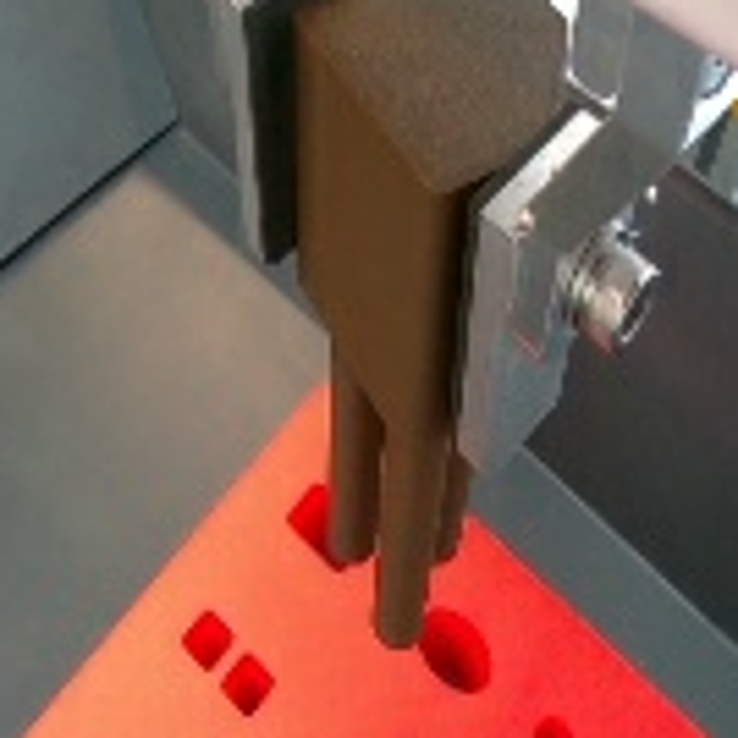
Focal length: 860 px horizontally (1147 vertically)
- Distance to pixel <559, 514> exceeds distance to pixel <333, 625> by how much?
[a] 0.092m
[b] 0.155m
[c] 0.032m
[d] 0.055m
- a
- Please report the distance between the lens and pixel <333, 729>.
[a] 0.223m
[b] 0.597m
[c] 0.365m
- c
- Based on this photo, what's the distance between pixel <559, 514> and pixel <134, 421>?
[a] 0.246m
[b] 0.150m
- a
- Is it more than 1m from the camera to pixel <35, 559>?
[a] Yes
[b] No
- b
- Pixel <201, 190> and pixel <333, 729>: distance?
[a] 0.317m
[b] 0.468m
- a
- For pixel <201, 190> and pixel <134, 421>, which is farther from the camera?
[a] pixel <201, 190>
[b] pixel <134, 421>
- a
